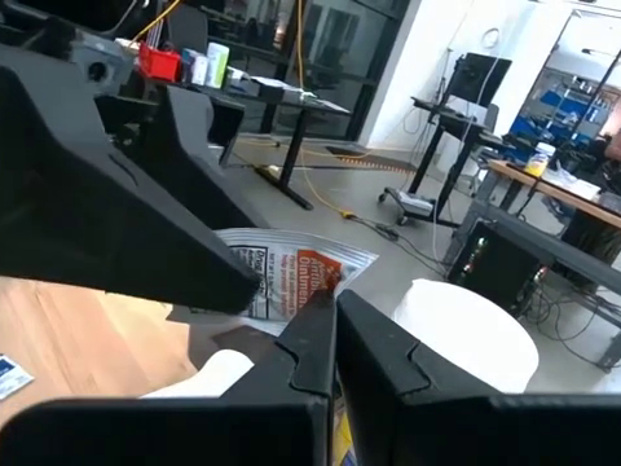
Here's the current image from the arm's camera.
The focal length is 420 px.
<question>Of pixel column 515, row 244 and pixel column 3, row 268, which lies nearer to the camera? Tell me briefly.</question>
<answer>That would be pixel column 3, row 268.</answer>
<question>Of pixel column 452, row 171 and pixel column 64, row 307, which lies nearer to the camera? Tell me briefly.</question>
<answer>That would be pixel column 64, row 307.</answer>
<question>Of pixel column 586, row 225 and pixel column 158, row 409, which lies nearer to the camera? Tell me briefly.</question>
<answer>That would be pixel column 158, row 409.</answer>
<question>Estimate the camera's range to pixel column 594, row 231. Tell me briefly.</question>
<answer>The camera is 2.65 m from pixel column 594, row 231.</answer>
